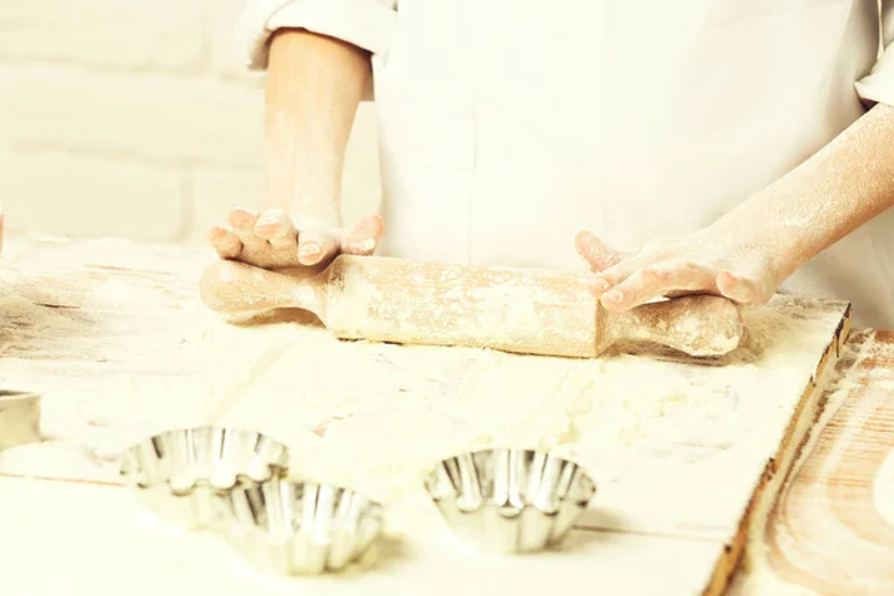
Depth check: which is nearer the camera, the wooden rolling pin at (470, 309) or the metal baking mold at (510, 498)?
the metal baking mold
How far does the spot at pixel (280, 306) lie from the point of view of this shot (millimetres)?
about 1473 mm
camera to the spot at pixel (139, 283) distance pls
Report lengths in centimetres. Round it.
about 159 cm
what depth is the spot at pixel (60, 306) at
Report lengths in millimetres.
about 1524 mm
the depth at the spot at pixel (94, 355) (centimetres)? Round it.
about 140 cm
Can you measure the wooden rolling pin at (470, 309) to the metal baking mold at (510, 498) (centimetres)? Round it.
about 31 cm
